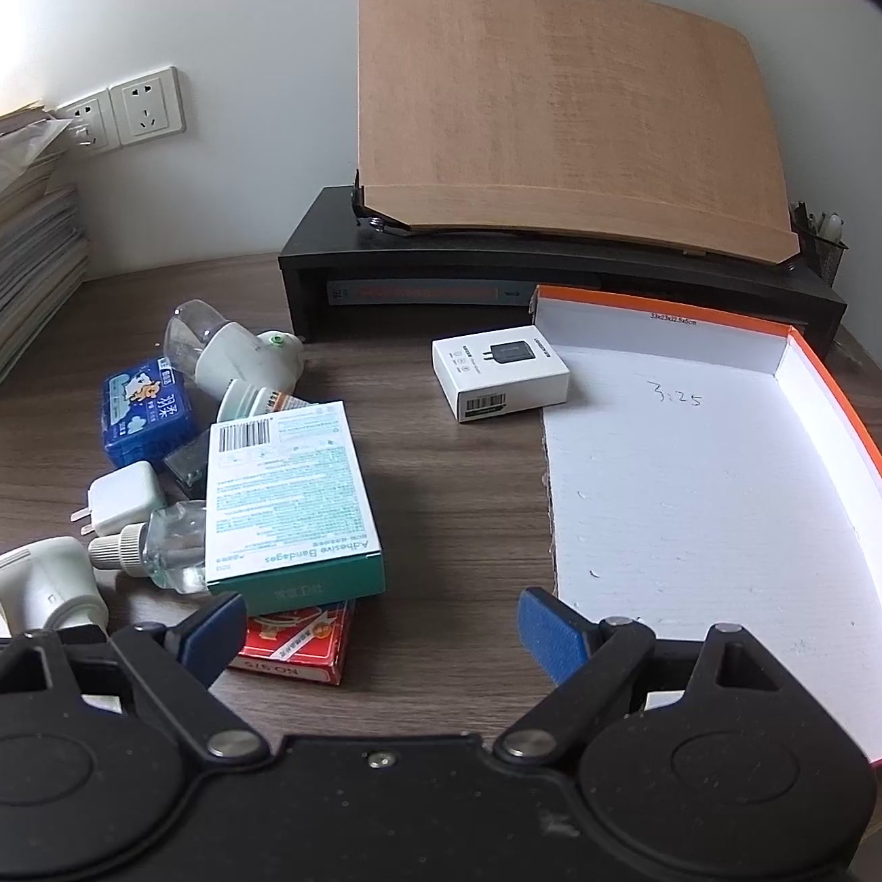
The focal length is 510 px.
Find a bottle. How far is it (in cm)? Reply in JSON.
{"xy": [237, 353], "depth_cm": 29.0}
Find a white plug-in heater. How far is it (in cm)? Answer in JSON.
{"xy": [42, 587], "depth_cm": 19.0}
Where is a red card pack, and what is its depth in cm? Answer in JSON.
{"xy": [297, 644], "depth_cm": 19.5}
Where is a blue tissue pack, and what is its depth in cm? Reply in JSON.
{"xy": [148, 414], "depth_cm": 28.7}
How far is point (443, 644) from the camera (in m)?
0.211
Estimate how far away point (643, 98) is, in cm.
29.3
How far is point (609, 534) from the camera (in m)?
0.242
